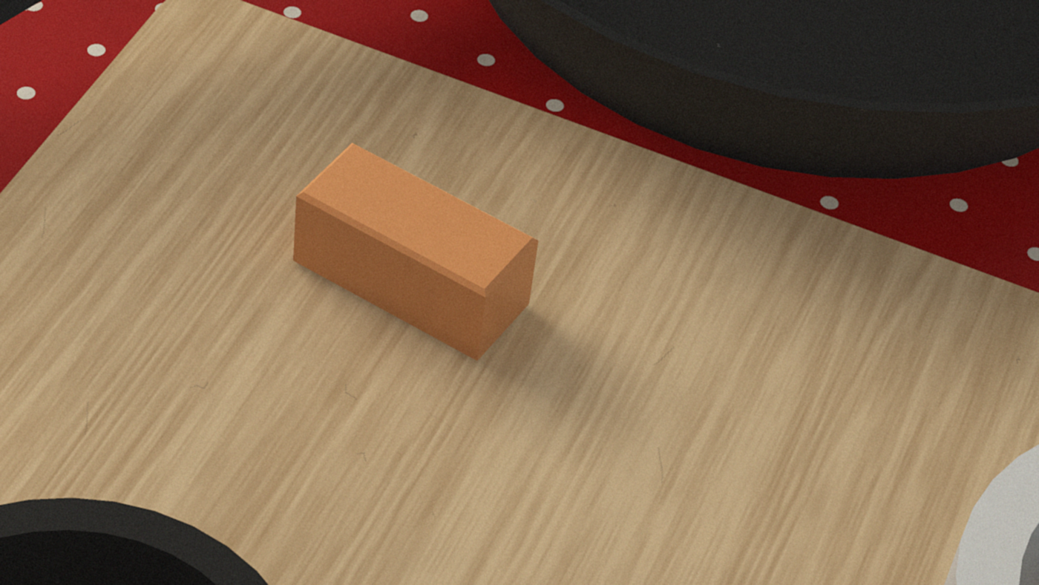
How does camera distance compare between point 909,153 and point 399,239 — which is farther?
point 909,153

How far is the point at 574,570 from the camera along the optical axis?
0.54m

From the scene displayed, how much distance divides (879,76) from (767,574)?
0.16 metres

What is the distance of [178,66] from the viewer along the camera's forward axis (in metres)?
0.63

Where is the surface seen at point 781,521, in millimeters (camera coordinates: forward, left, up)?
(555, -57, -50)

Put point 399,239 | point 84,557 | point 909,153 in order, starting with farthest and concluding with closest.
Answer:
point 909,153
point 399,239
point 84,557

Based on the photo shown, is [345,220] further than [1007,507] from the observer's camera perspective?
Yes

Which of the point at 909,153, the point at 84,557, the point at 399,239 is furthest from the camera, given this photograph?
the point at 909,153

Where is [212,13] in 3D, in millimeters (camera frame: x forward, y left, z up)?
(649, 78, 71)

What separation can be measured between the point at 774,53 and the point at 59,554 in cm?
25.7

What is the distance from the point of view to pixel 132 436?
1.814 feet

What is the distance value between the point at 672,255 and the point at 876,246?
51mm

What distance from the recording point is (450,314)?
0.57m

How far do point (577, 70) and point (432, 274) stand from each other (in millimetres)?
87

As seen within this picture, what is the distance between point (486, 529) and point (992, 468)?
11.6 cm

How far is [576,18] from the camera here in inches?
23.37

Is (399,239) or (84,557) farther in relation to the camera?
(399,239)

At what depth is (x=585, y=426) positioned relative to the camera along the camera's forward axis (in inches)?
22.35

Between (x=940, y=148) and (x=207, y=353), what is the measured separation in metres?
0.18

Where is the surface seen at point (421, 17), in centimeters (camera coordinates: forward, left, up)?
(65.7, 2.5, 7.1)

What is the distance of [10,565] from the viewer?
0.48m

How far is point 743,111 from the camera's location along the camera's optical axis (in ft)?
1.96

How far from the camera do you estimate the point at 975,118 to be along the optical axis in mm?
591
